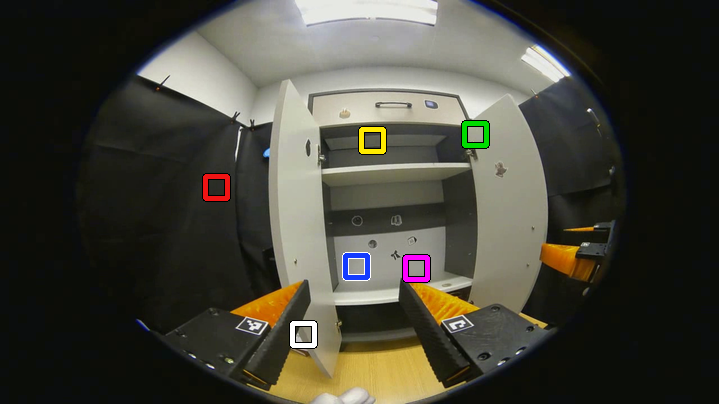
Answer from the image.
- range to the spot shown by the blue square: 719 mm
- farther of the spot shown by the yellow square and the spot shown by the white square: The spot shown by the yellow square
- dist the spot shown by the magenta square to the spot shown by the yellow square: 628 mm
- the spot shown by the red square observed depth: 685 mm
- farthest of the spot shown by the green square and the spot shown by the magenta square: The spot shown by the magenta square
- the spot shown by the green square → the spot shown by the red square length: 1080 mm
